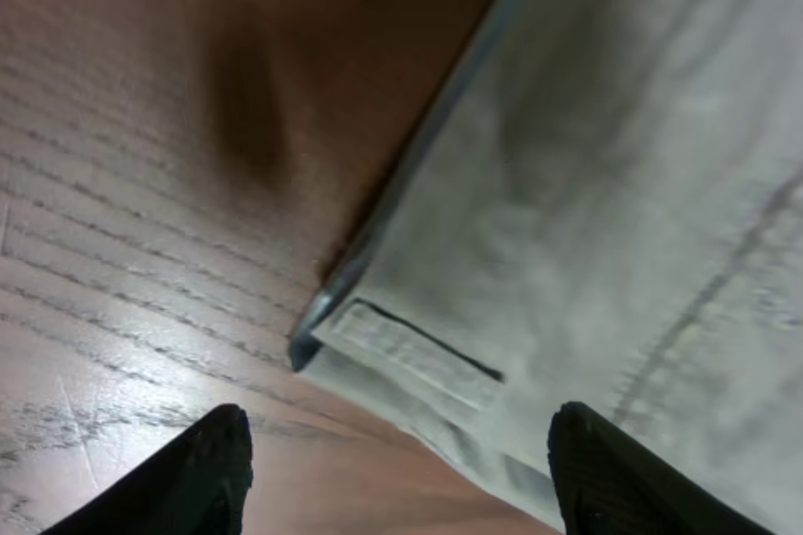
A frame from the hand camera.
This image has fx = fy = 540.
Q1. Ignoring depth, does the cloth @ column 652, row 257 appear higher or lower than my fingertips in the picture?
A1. Higher.

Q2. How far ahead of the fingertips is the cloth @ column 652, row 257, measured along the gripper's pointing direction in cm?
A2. 6.8 cm.

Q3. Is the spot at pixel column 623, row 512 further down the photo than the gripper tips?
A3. Yes.

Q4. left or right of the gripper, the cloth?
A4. Right.

